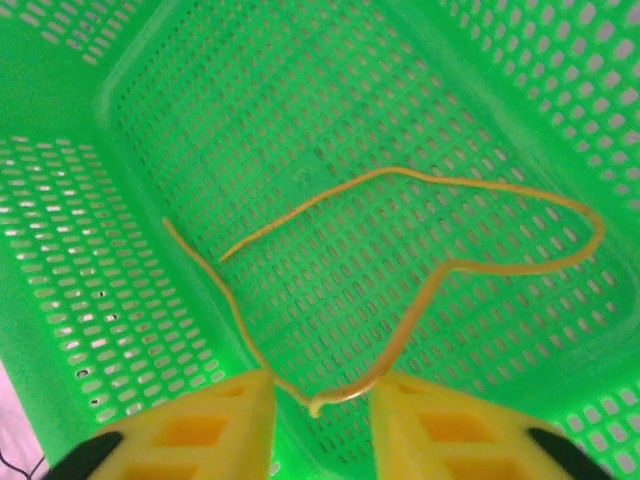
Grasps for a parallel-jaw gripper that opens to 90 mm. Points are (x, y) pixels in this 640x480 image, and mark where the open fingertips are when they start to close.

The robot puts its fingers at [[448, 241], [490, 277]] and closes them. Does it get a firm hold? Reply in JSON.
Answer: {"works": false, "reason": "slips"}

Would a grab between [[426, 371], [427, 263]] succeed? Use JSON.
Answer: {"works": true}

